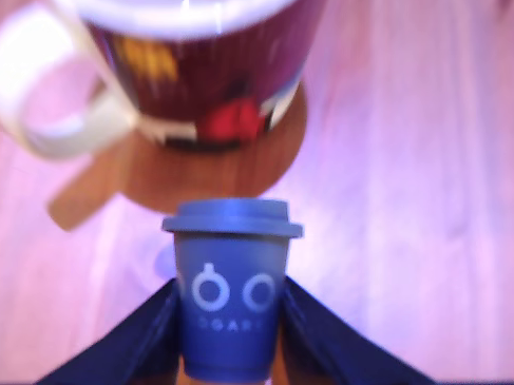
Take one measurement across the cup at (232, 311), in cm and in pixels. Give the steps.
Physical size ≈ 4.1 cm
Opposite edges: (232, 198), (232, 383)
Apparent size = 383 - 198 = 185 px
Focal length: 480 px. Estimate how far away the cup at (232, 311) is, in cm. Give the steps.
Distance from the camera = focal length * physical size / apparent size = 480 * 4.1 / 185 = 10.6 cm
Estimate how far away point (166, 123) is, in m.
0.152
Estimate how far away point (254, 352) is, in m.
0.108
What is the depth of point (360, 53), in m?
0.189
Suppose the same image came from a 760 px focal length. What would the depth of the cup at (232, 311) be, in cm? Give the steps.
Distance from the camera = focal length * physical size / apparent size = 760 * 4.1 / 185 = 16.8 cm
